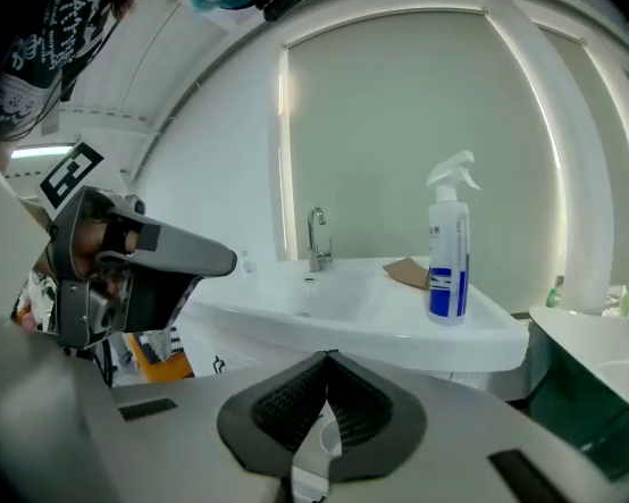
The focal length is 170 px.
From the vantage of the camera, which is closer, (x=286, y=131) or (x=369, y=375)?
(x=369, y=375)

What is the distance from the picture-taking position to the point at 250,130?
3.122 feet

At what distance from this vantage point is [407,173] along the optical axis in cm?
73.3

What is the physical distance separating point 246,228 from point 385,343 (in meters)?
1.006

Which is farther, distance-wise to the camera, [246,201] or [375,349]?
[246,201]

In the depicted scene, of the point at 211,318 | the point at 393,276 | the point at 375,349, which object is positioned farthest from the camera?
the point at 393,276

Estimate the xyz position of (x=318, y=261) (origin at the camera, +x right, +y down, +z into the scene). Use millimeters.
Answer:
(17, 44, 720)

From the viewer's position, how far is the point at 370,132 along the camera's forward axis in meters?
0.788

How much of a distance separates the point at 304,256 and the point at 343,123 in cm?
81.9

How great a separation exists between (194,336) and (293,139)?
1179 mm

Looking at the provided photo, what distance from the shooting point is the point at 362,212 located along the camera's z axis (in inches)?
33.71

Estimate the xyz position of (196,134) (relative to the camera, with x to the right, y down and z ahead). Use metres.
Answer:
(-1.114, -1.110, 1.290)

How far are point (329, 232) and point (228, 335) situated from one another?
717 mm

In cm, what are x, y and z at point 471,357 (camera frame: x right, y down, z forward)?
(17.5, 11.6, 12.1)

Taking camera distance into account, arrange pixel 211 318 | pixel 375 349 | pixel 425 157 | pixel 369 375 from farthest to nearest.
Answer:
pixel 425 157
pixel 211 318
pixel 375 349
pixel 369 375

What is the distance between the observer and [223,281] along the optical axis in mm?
694

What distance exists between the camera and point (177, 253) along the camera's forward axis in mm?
113

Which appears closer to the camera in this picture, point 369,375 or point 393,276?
point 369,375

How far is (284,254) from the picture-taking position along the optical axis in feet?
3.167

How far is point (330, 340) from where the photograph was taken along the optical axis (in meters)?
0.206

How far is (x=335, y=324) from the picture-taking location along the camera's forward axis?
0.217 metres

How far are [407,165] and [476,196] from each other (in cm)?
37.3

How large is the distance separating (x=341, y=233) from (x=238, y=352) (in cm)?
73.5
